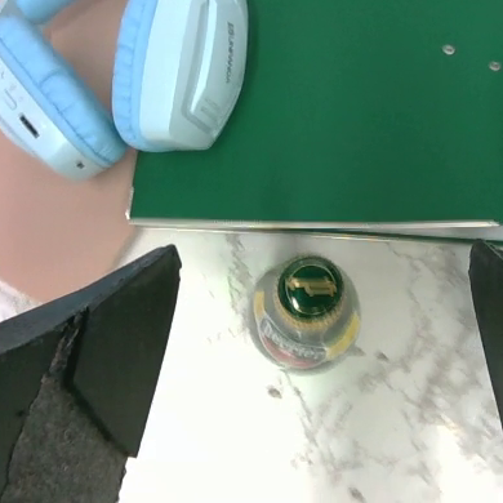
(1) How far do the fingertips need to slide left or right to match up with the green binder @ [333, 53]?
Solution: 6 millimetres to the right
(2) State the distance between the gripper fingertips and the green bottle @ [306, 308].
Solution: 43 millimetres
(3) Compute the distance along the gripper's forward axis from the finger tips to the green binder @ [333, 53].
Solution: 239 millimetres
